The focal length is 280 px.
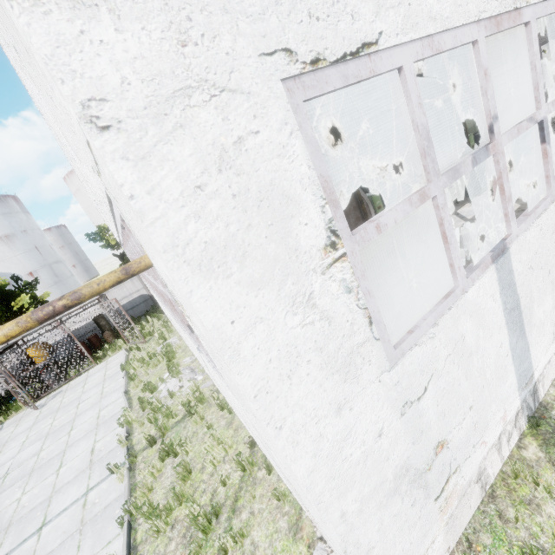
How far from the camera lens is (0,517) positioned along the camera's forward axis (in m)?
7.39

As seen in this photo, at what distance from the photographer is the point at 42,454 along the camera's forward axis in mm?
9320

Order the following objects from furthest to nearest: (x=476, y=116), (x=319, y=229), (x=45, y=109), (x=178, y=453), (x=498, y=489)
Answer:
1. (x=476, y=116)
2. (x=178, y=453)
3. (x=498, y=489)
4. (x=45, y=109)
5. (x=319, y=229)

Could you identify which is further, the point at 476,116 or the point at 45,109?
the point at 476,116

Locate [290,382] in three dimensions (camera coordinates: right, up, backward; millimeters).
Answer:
(91, -763, -2010)

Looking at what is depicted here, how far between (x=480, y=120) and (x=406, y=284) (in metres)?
6.27

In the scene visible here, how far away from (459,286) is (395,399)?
1.45 meters

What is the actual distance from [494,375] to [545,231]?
2.23m

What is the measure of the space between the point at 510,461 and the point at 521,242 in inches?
118

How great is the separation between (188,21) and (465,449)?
4.74 metres

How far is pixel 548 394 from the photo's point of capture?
14.3ft

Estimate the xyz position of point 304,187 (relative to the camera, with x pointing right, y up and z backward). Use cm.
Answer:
(19, 63, -196)

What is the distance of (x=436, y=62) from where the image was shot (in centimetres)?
1839

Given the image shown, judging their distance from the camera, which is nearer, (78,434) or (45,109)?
(45,109)

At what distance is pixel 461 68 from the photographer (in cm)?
2061

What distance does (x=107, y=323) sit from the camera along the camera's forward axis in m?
17.6

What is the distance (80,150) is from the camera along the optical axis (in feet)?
7.57

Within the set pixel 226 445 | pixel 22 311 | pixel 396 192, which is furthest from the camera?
pixel 22 311

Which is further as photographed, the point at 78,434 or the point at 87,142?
the point at 78,434

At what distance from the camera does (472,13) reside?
2762 millimetres

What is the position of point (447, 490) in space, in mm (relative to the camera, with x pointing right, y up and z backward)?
(1947, -2432, -3170)

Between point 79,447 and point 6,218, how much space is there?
339 ft

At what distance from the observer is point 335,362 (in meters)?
2.21
